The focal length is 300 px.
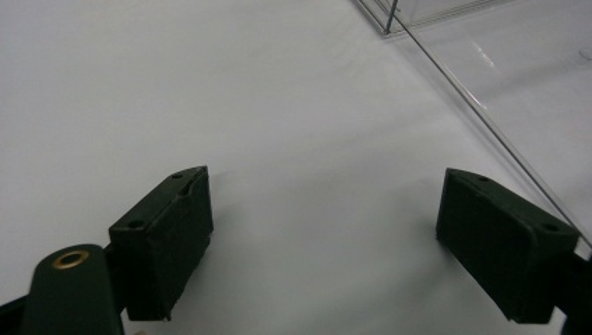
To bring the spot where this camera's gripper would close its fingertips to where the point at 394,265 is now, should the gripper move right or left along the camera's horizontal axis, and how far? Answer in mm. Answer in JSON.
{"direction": "right", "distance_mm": 24}

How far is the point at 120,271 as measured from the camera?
0.065 meters

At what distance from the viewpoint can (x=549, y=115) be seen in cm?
12.8

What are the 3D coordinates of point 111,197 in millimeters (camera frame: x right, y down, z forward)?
(-71, 11, 115)

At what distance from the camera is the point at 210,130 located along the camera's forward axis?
12.9 cm

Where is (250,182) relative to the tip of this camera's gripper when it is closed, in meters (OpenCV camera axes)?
(-0.027, -0.002, 0.004)

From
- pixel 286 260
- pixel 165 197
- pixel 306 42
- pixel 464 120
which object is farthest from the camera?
pixel 306 42

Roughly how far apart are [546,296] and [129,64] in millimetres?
176

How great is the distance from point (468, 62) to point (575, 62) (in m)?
0.050

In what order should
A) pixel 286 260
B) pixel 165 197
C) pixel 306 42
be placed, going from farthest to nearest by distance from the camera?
pixel 306 42
pixel 286 260
pixel 165 197

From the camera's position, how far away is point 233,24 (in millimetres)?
158

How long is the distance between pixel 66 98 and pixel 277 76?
98 mm

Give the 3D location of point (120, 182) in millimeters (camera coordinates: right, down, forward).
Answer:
(-69, 6, 119)

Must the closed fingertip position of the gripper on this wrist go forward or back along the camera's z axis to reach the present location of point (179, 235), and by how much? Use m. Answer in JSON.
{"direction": "back", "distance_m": 0.039}

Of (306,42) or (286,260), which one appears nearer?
(286,260)

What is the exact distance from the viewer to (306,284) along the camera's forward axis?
3.99 inches

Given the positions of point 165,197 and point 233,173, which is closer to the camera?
point 165,197

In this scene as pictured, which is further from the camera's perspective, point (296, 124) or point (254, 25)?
point (254, 25)

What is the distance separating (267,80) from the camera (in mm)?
140

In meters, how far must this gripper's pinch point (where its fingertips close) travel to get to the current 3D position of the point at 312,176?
0.007

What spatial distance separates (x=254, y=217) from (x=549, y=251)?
0.274 ft

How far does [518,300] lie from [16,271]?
145mm

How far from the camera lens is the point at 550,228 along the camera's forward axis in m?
0.063

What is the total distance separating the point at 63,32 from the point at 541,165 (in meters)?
0.233

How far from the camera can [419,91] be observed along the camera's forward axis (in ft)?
0.445

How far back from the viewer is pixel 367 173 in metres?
0.118

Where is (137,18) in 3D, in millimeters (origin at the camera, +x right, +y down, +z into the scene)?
(-85, -80, 161)
